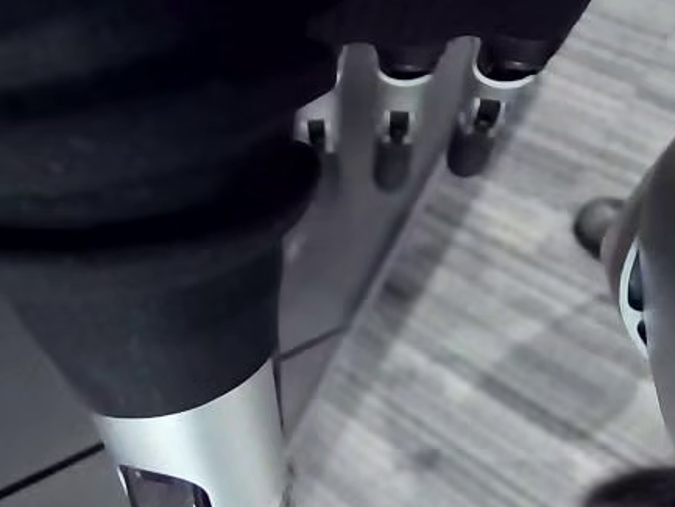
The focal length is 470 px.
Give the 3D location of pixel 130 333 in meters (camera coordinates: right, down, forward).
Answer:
(-0.024, 0.009, 0.058)

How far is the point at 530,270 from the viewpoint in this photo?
0.585m

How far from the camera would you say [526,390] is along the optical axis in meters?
0.591

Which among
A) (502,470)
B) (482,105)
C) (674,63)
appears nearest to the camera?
(482,105)

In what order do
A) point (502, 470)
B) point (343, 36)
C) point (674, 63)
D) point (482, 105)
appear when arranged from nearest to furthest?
point (343, 36) → point (482, 105) → point (674, 63) → point (502, 470)

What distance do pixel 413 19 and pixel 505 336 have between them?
58.4 cm

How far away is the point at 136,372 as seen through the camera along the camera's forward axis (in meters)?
0.061

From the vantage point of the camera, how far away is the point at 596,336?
1.829ft

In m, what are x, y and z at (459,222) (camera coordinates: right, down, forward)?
(0.162, -0.041, 0.619)

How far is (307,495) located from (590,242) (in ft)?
1.742

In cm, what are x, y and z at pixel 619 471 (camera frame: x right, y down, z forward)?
(33.4, 25.8, 55.2)

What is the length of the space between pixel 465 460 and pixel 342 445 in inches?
6.87

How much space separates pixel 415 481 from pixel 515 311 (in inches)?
10.67

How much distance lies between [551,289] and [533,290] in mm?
20

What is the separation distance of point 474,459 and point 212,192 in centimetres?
65.5

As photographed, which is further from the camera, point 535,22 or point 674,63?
point 674,63

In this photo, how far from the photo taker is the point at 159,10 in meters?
0.044

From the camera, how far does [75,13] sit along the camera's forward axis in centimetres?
4.1

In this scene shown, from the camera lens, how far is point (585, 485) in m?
0.566

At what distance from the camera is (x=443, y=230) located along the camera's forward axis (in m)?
0.627

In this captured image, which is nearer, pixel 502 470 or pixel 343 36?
pixel 343 36

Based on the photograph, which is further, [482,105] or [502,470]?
[502,470]

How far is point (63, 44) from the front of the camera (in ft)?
0.137
